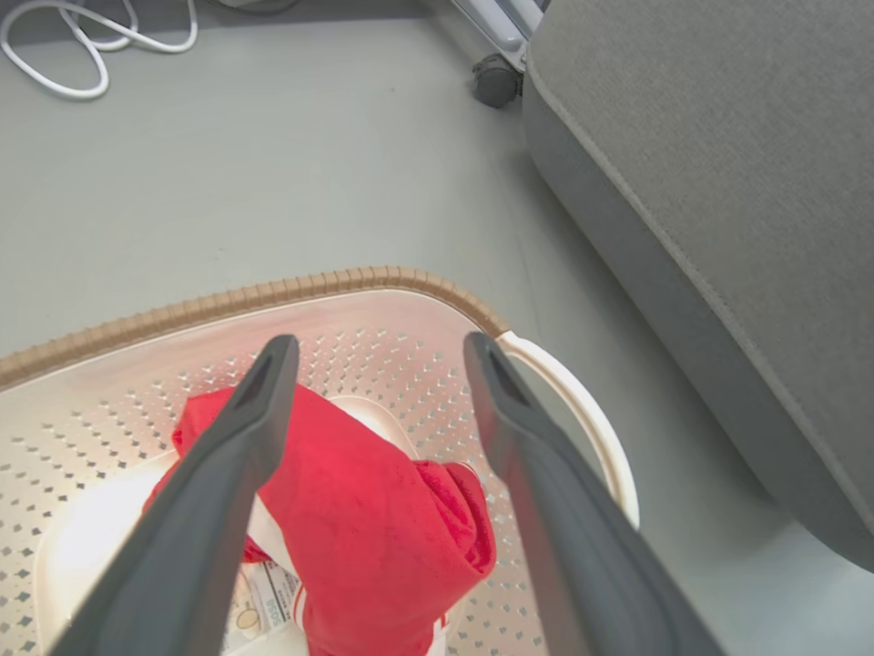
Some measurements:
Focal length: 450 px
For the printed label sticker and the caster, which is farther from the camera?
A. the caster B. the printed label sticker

A. the caster

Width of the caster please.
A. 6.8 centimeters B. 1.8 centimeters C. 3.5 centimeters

A. 6.8 centimeters

